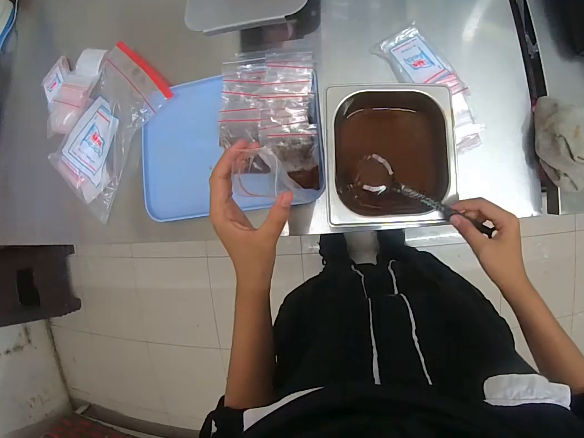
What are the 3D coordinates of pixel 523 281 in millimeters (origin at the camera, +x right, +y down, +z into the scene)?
(251, 73, 310)

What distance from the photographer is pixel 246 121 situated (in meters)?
0.48

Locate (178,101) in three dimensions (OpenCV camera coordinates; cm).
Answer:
(-19.4, -18.5, 51.7)

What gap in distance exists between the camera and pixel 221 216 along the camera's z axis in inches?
12.11

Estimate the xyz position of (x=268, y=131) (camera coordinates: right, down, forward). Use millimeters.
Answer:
(-36, -123, 476)

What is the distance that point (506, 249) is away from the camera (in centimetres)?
31.2

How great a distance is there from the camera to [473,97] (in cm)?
86.9

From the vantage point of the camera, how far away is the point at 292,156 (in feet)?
1.58

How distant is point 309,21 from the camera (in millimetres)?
616

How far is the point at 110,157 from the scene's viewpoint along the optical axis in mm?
536

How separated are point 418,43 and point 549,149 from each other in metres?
0.27

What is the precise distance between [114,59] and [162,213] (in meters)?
0.31

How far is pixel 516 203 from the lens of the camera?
0.95 metres

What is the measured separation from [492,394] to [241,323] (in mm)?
251

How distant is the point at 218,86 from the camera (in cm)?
50.1
